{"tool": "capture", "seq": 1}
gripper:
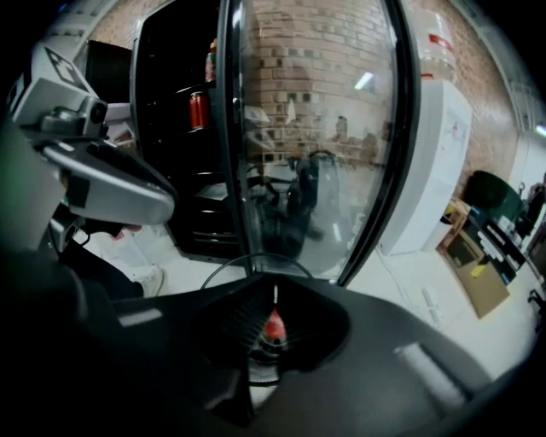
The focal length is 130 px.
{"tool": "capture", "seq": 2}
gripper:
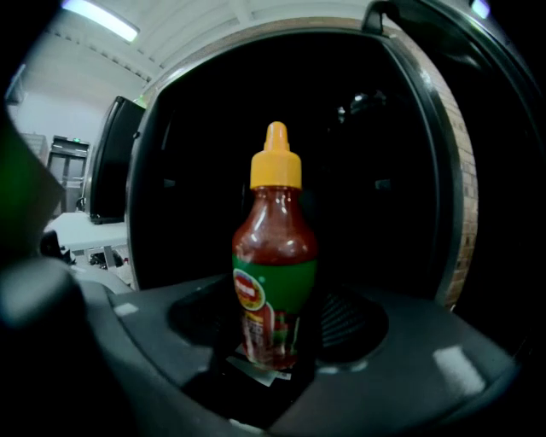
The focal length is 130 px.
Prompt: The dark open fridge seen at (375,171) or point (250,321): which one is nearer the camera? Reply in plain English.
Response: Point (250,321) is nearer.

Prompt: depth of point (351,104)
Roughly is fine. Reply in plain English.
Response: Around 10 centimetres.

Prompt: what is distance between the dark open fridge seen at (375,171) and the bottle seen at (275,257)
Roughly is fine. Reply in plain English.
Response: That's roughly 14 centimetres.

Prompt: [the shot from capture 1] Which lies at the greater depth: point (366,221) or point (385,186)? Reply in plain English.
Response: Point (366,221) is further away.

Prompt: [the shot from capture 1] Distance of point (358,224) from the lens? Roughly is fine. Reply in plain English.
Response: Point (358,224) sits about 30 centimetres away.

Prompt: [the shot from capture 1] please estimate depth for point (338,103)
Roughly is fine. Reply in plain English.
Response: It's about 18 centimetres away.

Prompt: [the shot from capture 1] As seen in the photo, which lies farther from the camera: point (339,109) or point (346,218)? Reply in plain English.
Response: Point (346,218) is farther.

